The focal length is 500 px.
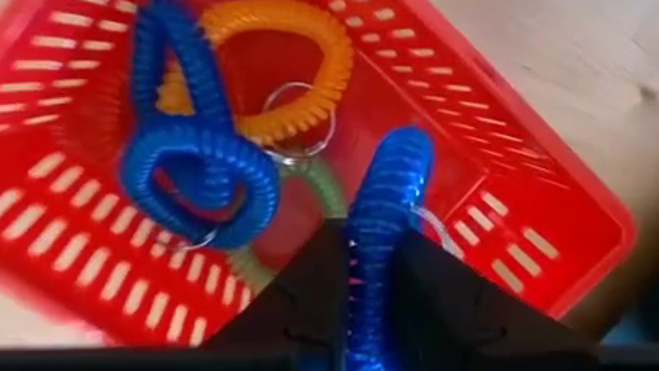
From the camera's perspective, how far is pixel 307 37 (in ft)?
0.516

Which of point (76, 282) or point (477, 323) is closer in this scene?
point (477, 323)

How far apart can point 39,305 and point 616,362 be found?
12.5cm

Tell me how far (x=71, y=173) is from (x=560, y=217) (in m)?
0.148

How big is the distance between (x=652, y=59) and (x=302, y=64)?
0.418ft

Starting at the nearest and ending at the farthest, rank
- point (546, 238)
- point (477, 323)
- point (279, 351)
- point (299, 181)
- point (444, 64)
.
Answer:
1. point (279, 351)
2. point (477, 323)
3. point (444, 64)
4. point (546, 238)
5. point (299, 181)

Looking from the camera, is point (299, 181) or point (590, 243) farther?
point (299, 181)

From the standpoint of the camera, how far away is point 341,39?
152mm

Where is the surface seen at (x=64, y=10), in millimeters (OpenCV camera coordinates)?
(-58, -39, 107)

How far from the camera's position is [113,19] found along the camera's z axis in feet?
0.429

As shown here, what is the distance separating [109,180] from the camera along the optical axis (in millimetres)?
161

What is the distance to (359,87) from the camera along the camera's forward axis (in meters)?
0.166

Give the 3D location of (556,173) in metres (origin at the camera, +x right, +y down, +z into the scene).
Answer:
(0.062, -0.003, 0.138)

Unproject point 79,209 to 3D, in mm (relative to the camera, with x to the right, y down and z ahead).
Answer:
(-73, 7, 146)

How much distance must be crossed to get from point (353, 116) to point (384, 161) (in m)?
0.069

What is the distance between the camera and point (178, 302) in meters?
0.152

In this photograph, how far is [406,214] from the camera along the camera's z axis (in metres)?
0.097

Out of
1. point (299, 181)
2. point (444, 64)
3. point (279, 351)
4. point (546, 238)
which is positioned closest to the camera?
point (279, 351)

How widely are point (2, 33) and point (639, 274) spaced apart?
234mm

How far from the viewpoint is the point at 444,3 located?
0.163 m

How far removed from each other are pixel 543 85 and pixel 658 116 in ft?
0.163

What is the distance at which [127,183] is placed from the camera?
141 millimetres

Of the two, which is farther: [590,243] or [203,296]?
[203,296]
